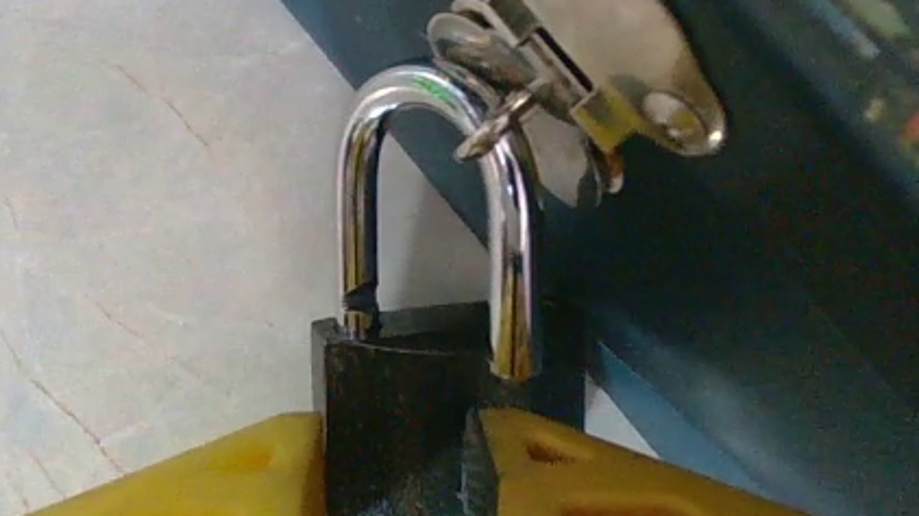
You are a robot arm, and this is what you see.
the small metal hasp @ (x=604, y=31) vertical alignment error from the gripper's centerline, hand camera (mm): up by 54
the padlock @ (x=390, y=406) depth value (mm): 90
camera range to the small metal hasp @ (x=604, y=31) (mm): 56
the small metal hasp @ (x=604, y=31) left or right of hand: right
